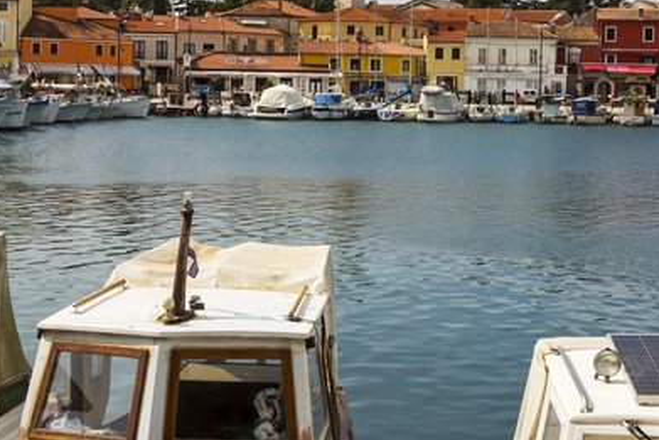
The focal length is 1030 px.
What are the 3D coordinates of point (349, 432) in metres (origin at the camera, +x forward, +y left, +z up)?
(11.83, -0.24, -2.34)

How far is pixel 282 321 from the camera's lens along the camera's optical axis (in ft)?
30.7

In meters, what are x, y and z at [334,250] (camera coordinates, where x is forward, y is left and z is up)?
(30.35, -0.18, -0.85)

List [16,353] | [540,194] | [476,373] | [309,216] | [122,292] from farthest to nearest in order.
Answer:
[540,194] → [309,216] → [476,373] → [16,353] → [122,292]

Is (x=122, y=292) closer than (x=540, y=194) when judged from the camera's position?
Yes

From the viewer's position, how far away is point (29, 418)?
907 cm

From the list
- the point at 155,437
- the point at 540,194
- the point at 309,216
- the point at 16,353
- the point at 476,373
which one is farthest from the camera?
the point at 540,194

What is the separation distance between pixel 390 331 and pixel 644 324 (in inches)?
217

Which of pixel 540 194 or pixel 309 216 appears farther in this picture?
pixel 540 194

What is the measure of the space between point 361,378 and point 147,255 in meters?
5.55

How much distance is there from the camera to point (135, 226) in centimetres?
3429

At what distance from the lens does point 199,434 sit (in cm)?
900

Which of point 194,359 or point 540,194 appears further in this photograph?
point 540,194

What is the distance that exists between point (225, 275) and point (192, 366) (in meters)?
3.90

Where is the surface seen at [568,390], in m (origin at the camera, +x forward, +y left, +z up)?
(8.13, -1.87, -1.32)

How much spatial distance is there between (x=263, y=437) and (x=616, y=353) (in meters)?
3.02

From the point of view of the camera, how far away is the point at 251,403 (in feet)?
30.5

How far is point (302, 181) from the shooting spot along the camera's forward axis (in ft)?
160

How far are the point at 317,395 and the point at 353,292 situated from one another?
582 inches

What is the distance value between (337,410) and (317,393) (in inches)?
73.1

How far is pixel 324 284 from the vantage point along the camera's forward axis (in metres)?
13.0

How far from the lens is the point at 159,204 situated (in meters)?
40.0

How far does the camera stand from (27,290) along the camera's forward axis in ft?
79.9
